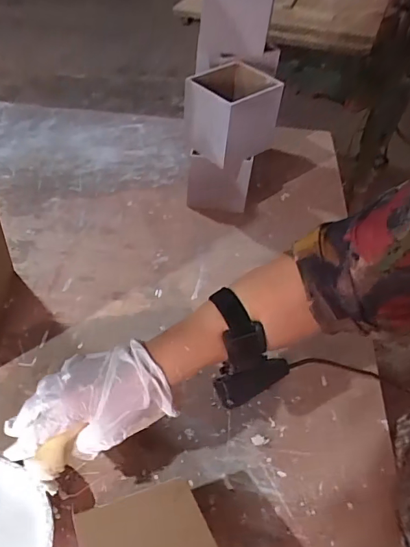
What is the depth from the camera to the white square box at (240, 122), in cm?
70.5
